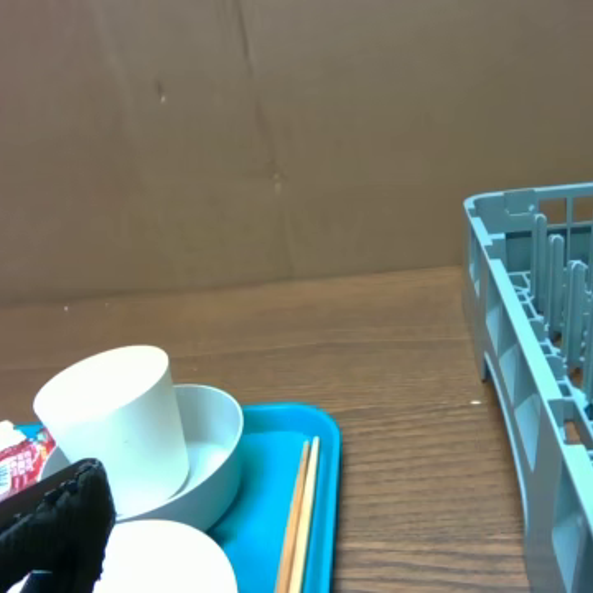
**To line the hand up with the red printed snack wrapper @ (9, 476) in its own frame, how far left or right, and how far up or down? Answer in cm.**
24.1 cm left; 19.0 cm down

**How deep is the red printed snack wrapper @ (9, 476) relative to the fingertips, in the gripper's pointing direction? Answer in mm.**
about 201 mm

